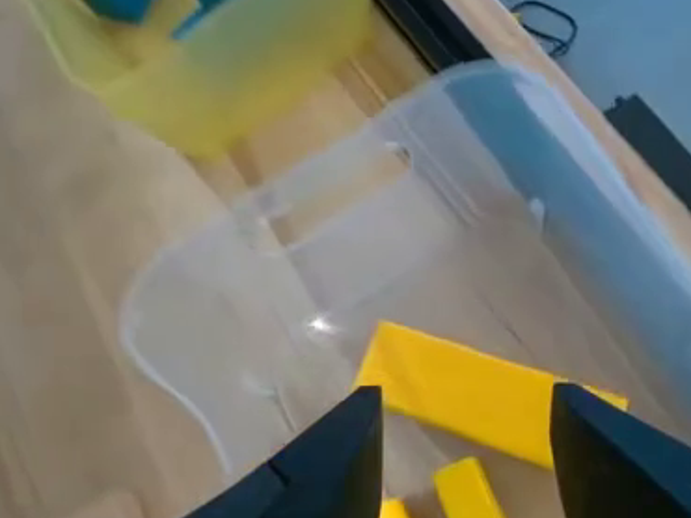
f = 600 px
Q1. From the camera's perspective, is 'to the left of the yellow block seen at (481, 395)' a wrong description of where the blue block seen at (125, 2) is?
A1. no

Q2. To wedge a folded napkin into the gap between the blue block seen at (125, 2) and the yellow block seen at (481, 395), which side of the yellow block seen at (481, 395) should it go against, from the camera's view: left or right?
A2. left

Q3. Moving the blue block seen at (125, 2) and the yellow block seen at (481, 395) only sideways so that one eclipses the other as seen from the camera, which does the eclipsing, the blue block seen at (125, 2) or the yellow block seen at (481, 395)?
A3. the yellow block

